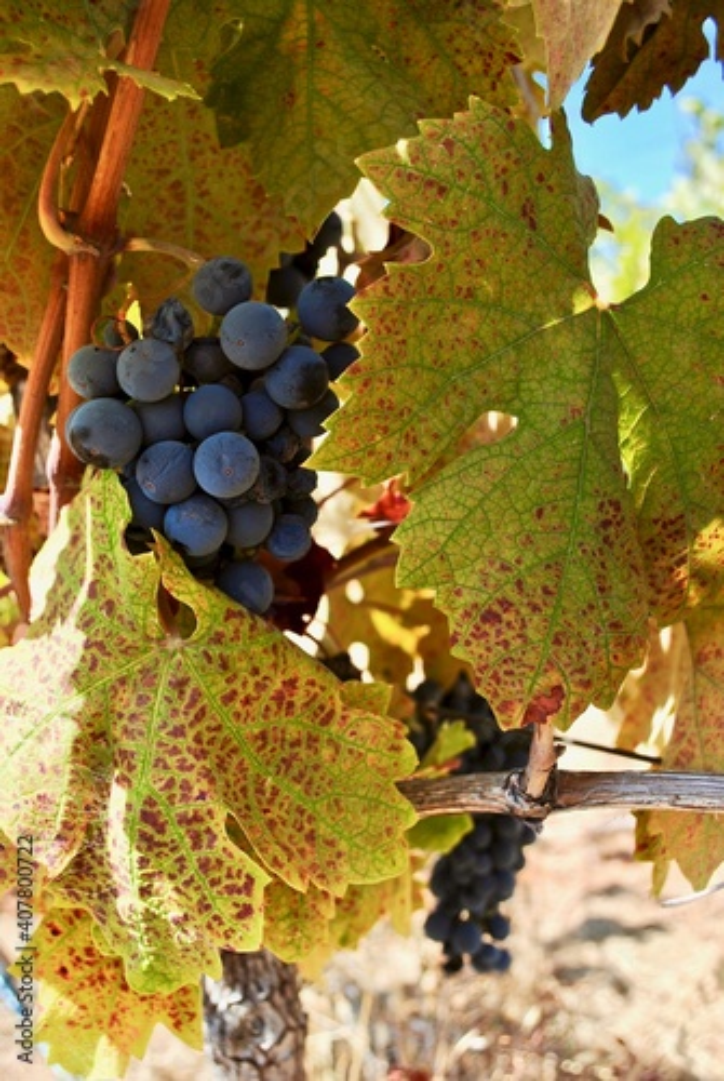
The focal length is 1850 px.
- Give me the depth of the single round grape at <104, 433>. I need it in centimeters. No need to be exact.
- The depth is 36 centimeters.
- What's the depth of the grapevine leaf at <515, 362> in this frame, in centimeters? No need to be exact.
- The grapevine leaf at <515, 362> sits about 36 centimeters away.
- The grape stem at <163, 249> is how far from the camera, in centimeters? No need to be exact.
- Roughly 39 centimeters.
- Would a 3 centimeters slot accommodate the single round grape at <104, 433> widthwise? (Y/N)
- Y
- Based on this photo, what's the distance between the grapevine leaf at <515, 362> and the single round grape at <104, 433>, in centimeters? No need to be exact.
- It's about 8 centimeters.
